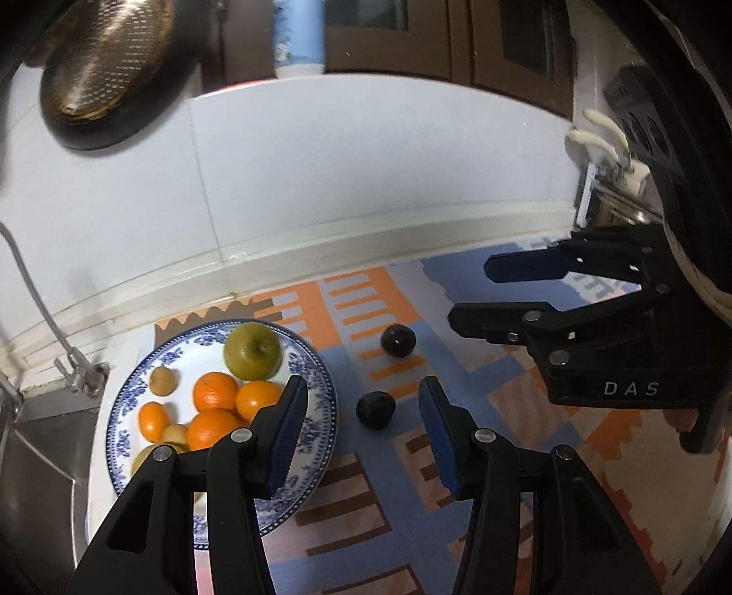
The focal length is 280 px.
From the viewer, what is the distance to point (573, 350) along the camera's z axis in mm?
68

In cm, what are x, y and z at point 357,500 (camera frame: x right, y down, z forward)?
(-0.4, 12.0, 15.0)

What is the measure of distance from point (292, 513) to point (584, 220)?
0.733 metres

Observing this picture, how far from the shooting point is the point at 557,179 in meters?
0.432

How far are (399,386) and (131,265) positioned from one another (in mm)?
343

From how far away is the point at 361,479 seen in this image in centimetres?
16.1

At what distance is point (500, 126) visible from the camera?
32.7cm

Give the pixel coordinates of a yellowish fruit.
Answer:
(139,457)

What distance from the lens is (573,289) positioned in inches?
12.49

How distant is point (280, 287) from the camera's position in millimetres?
338

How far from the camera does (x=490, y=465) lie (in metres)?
0.062

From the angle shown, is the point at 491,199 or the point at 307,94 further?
the point at 491,199

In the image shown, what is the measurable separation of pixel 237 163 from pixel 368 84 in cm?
17.4

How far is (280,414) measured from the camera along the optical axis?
0.296 feet

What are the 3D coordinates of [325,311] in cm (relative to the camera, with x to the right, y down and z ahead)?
(-4.0, 0.1, 29.7)

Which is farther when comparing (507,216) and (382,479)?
(507,216)

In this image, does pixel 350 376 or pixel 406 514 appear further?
pixel 350 376

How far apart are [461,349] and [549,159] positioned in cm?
44.7
